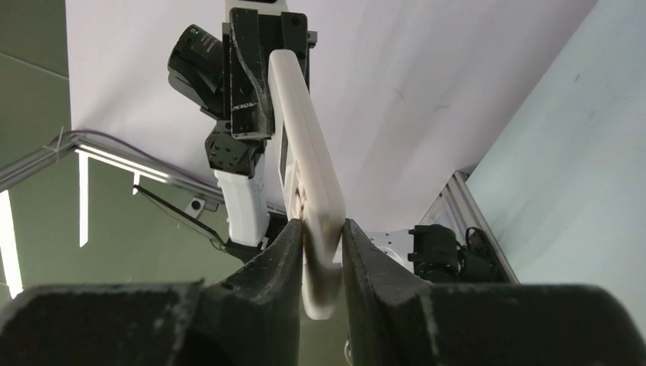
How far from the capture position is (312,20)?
2.145ft

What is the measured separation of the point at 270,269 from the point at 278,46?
229 mm

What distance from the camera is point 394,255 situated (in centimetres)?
51.8

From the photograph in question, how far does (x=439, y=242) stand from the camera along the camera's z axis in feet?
1.68

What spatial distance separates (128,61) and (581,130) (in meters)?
0.88

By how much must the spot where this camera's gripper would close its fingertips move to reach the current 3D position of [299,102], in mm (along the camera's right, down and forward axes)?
(-13, -59, 20)

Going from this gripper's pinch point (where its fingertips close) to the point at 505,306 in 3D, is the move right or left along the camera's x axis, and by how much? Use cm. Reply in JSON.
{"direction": "right", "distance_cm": 1.9}

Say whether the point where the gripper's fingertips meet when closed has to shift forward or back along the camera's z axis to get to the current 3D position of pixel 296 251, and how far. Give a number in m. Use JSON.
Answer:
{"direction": "back", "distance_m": 0.050}

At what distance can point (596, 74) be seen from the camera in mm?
492

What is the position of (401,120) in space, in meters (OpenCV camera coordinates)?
(0.174, -0.147, 0.746)

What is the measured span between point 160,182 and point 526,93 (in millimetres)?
912

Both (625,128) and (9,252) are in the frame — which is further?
(9,252)

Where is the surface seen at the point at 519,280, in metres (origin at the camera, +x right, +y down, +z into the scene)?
(0.294, 0.146, 0.491)

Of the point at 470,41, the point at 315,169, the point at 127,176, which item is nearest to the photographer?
the point at 315,169

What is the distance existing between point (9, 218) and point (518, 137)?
1.56 meters

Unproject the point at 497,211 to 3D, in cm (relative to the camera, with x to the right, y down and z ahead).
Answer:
(31.6, 5.0, 59.9)

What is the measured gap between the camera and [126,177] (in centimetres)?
99.0

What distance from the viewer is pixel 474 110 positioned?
720 millimetres

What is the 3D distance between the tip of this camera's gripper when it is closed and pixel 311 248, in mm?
15

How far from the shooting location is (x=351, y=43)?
66.9 centimetres

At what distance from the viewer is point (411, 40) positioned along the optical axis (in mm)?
656

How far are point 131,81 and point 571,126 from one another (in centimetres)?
87.9

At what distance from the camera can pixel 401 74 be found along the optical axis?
692 millimetres

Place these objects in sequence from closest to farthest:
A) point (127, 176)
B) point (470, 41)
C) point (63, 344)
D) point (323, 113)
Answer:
point (63, 344) → point (470, 41) → point (323, 113) → point (127, 176)

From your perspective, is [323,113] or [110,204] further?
[110,204]

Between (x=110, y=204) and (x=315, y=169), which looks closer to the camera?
(x=315, y=169)

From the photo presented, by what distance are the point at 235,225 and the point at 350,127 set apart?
377 mm
